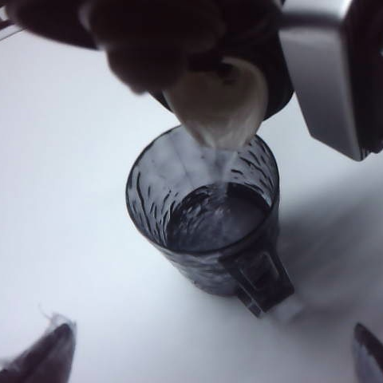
How much reach is still needed along the approach axis to get level with the spout at (218, 104)?
A: 6.9 centimetres
B: 15.0 centimetres
A
How much reach is still needed along the approach axis to get level with the cup at (206, 216)?
A: 15.2 centimetres
B: 29.6 centimetres
A
In order to align with the cup at (206, 216), should the arm translate left or right?
A: left
B: right
A
Does pointing the jaws straight at the spout at (218, 104) require an upward or a downward shift in the gripper camera image?
A: down
B: up
B
